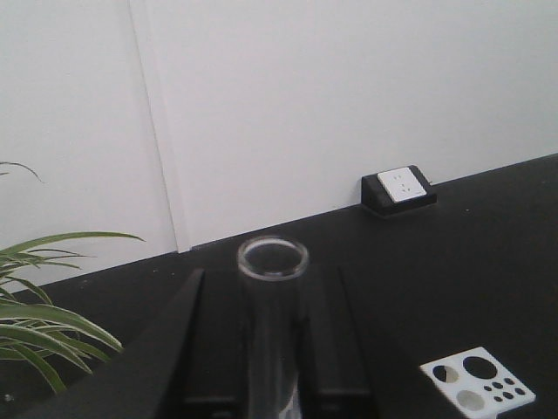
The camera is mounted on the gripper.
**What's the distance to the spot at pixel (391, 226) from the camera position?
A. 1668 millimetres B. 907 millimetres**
B

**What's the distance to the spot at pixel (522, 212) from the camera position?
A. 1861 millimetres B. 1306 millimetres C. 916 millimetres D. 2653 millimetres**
C

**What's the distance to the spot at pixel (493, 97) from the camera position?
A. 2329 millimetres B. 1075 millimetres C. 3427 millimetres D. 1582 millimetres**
B

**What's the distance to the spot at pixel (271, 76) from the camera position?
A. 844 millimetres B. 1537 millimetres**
A

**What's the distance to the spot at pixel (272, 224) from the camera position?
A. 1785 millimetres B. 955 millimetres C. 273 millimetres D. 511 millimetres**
B

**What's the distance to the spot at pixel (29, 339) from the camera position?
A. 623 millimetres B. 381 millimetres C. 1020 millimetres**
B

